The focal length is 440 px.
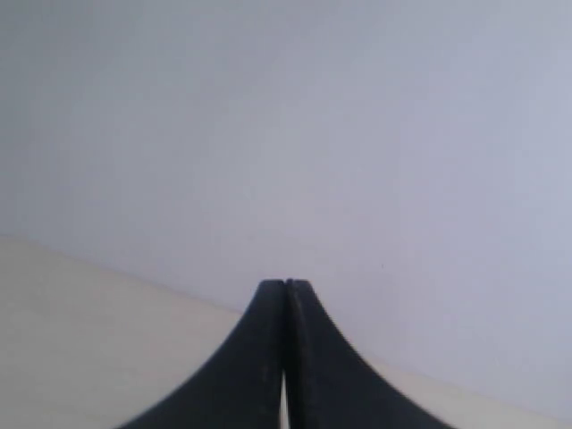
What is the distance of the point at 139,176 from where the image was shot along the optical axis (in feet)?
2.074

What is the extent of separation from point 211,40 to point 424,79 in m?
0.293

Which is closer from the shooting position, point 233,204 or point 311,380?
point 311,380

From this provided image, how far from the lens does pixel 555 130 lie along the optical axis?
0.652 m

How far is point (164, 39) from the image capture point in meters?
0.566

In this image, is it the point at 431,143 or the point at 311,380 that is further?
the point at 431,143

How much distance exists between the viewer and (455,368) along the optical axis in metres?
0.801

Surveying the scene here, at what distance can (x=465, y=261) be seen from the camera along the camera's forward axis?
2.372 feet

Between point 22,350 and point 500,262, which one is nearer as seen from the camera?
point 22,350

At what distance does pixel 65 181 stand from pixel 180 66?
233mm

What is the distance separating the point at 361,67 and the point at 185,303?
0.443 metres

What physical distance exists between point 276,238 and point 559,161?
1.450ft

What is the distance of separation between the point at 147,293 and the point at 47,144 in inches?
10.12

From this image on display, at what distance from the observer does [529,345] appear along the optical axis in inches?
31.07

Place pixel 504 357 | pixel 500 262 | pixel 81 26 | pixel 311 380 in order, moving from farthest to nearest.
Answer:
pixel 504 357, pixel 500 262, pixel 81 26, pixel 311 380

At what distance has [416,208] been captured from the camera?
0.682 meters

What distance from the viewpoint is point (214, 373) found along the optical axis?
73 millimetres

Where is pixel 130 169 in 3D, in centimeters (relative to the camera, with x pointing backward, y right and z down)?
(-62.7, -21.8, -3.6)

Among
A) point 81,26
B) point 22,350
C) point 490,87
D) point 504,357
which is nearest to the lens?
point 22,350

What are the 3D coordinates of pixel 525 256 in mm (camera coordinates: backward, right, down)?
(-725, 393, 100)

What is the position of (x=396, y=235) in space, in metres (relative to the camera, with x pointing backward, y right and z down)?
(-0.698, 0.178, 0.065)

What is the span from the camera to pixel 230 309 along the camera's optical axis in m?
0.713

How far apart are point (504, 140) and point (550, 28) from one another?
159mm
